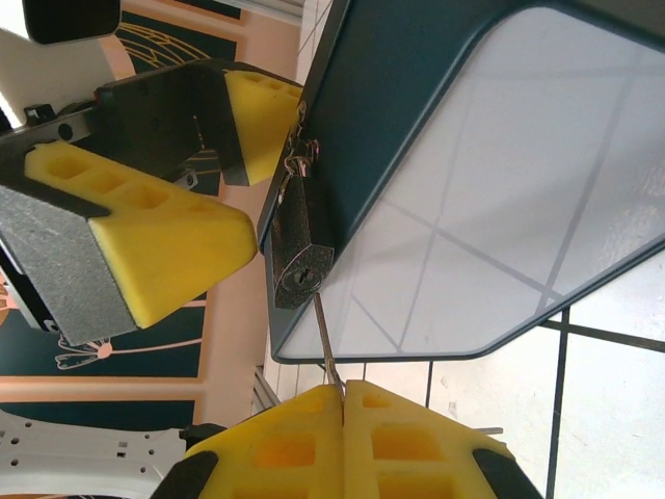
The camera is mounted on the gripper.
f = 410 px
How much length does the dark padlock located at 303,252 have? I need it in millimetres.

37 mm.

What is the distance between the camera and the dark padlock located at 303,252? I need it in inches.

4.3 in.

